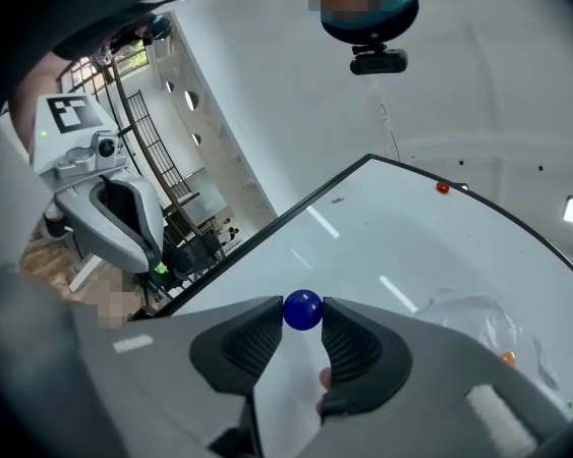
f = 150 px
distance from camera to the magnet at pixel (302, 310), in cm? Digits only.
10.7

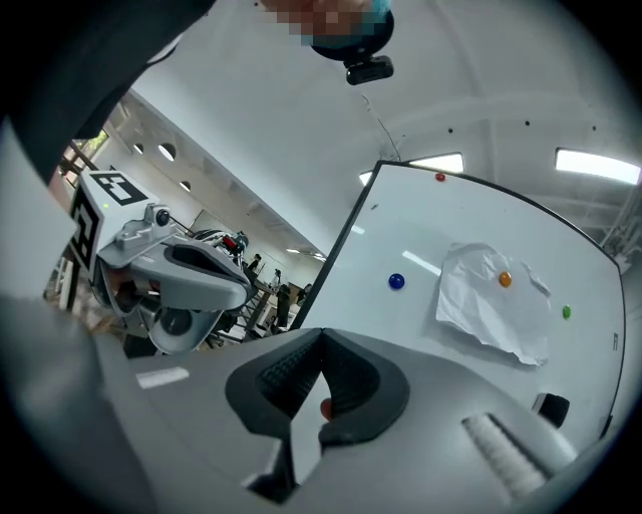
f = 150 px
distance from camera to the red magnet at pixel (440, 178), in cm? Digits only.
34.7

